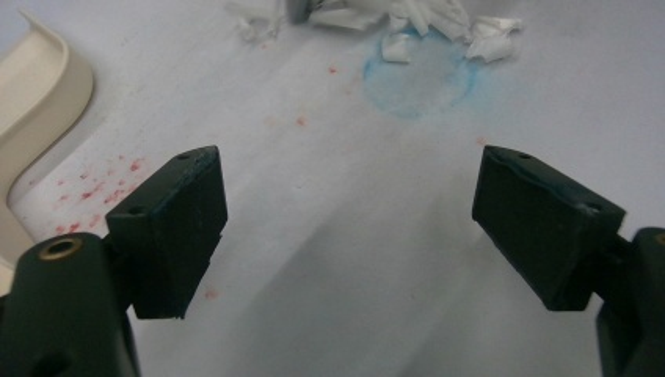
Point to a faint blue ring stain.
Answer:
[419,80]

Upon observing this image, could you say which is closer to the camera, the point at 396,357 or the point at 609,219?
the point at 609,219

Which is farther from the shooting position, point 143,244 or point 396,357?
point 396,357

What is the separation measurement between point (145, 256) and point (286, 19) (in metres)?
0.145

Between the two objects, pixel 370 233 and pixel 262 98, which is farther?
pixel 262 98

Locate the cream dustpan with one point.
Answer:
[32, 102]

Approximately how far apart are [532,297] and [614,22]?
0.115 m

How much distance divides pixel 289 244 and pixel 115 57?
159mm

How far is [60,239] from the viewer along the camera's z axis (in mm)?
70

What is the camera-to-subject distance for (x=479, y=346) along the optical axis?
0.095 m

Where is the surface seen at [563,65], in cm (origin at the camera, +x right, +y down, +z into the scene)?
(8.8, -4.7, 12.9)

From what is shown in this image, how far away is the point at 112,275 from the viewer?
0.205 feet

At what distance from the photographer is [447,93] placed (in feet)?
0.441

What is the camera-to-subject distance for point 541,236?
0.075 metres

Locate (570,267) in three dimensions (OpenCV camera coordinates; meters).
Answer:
(0.049, 0.016, 0.070)

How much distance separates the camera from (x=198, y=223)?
0.086m

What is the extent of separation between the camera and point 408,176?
123 millimetres

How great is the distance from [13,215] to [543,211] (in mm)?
203

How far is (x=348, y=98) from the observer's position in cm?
14.3
